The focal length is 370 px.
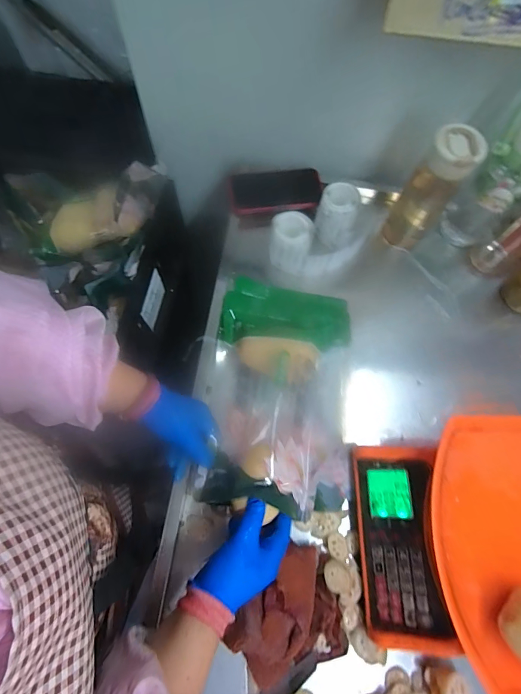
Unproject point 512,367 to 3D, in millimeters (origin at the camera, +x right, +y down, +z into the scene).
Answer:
(693, 57, 1008)

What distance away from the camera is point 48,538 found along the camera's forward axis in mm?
223

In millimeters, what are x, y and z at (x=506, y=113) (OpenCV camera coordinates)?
(372, -353, 556)

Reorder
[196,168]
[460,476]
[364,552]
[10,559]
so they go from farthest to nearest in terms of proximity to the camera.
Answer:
[196,168], [364,552], [460,476], [10,559]

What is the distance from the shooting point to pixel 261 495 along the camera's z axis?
17.48 inches

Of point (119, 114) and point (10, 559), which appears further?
point (119, 114)

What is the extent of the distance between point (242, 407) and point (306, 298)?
8.44 inches

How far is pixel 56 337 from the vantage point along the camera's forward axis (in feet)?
1.221

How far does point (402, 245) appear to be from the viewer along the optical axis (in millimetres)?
666

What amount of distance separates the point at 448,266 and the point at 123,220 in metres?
0.602

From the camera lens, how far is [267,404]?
0.557 metres

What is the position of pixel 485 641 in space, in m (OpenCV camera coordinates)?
(0.231, 0.303, 0.378)

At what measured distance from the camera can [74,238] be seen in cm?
62.9

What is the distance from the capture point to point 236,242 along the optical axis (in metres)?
0.667

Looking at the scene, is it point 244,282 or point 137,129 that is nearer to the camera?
point 244,282

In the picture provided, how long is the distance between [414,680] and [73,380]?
0.545 m

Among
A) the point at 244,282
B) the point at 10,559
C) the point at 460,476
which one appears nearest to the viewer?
the point at 10,559

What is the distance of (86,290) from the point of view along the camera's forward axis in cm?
55.9

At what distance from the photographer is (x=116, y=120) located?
3.386ft

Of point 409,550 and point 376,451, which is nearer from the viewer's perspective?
point 409,550

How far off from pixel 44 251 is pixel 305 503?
604 millimetres

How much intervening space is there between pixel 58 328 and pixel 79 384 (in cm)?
6.3

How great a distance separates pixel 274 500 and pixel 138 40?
877 mm
